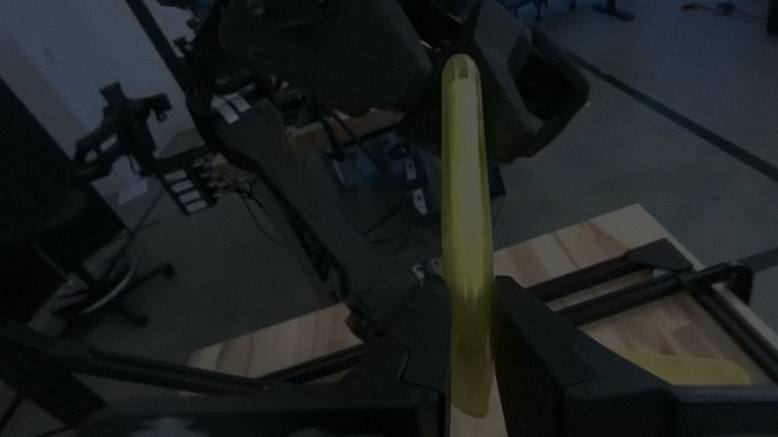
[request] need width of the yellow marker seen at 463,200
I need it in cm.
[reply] Roughly 1.1 centimetres
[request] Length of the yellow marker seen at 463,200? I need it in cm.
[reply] Roughly 8.8 centimetres
